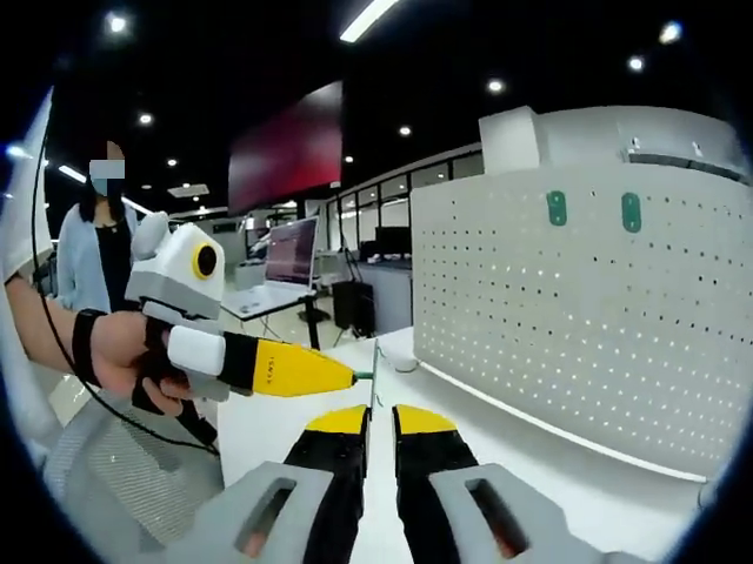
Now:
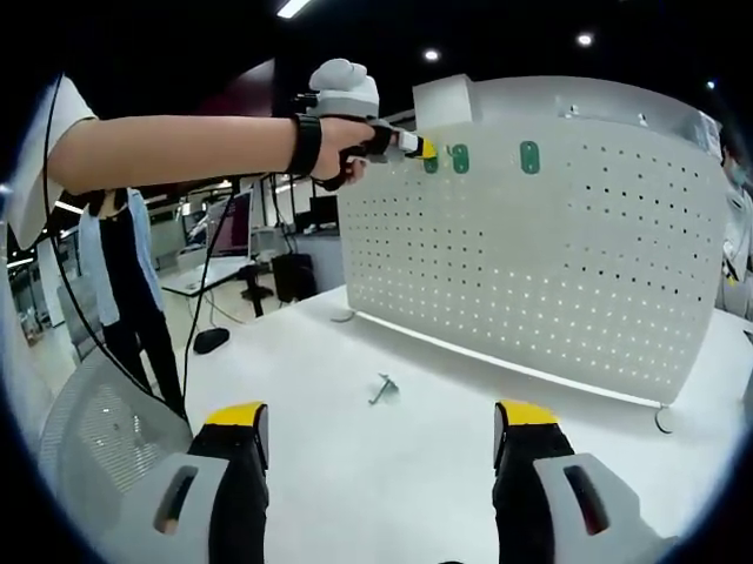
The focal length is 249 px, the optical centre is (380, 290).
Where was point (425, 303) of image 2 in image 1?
[500, 367]
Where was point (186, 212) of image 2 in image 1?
[249, 226]
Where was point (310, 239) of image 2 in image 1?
[373, 268]
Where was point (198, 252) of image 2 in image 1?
[258, 267]
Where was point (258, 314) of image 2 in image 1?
[313, 342]
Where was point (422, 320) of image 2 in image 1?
[494, 383]
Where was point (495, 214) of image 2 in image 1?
[591, 277]
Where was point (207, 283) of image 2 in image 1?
[262, 309]
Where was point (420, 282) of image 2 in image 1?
[499, 344]
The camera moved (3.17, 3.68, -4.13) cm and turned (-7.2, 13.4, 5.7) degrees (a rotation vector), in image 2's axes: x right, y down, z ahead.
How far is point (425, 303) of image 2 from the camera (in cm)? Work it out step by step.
Same point in image 1: (500, 367)
Lens distortion: too large to triangulate
Depth ~ 43.8 cm
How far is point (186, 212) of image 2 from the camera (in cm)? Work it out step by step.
Same point in image 1: (249, 226)
Lens distortion: too large to triangulate
Depth ~ 444.6 cm
